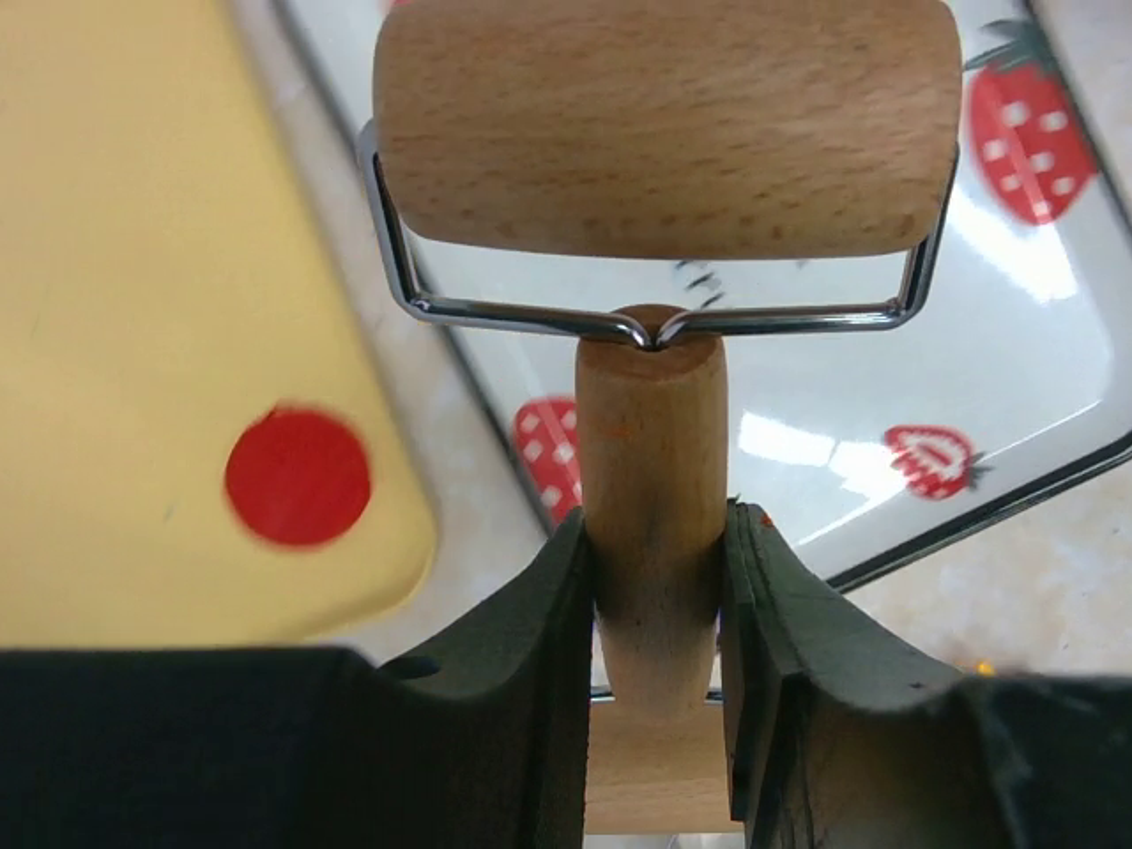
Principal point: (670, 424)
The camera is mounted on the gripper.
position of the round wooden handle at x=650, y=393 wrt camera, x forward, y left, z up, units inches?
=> (4.1, 0.1, 0.2)
